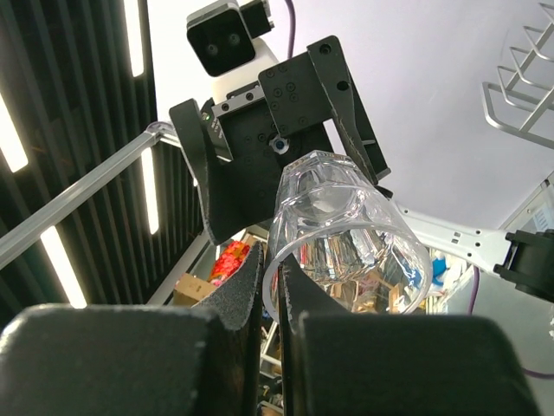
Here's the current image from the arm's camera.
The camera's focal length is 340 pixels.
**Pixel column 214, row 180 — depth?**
21.4cm

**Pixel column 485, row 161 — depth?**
70.3cm

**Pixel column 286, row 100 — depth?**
24.4cm

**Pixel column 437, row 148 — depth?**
71.6cm

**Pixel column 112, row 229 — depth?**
312.0cm

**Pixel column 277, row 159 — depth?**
25.4cm

